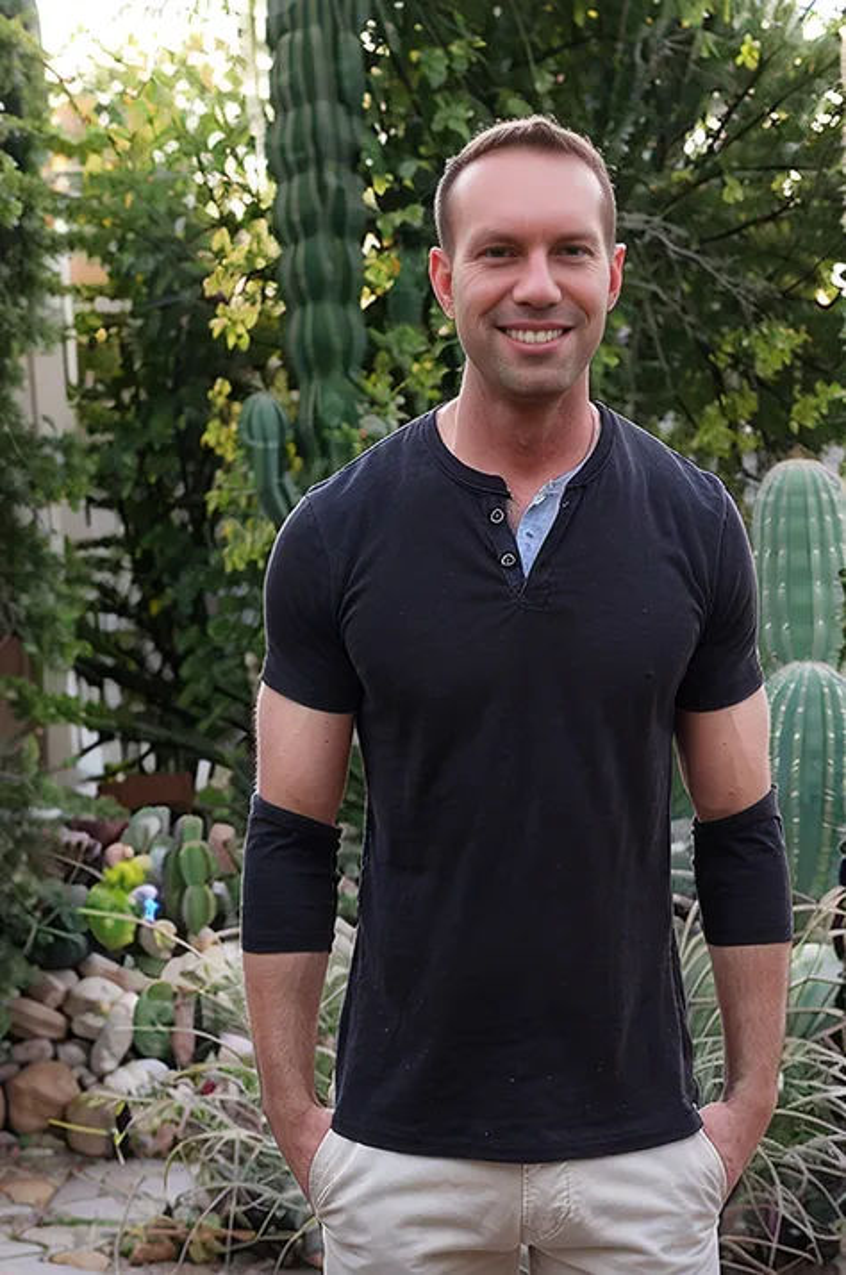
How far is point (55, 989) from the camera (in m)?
4.996
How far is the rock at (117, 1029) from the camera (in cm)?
482.0
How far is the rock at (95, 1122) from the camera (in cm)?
469.1
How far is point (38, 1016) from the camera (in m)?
4.918
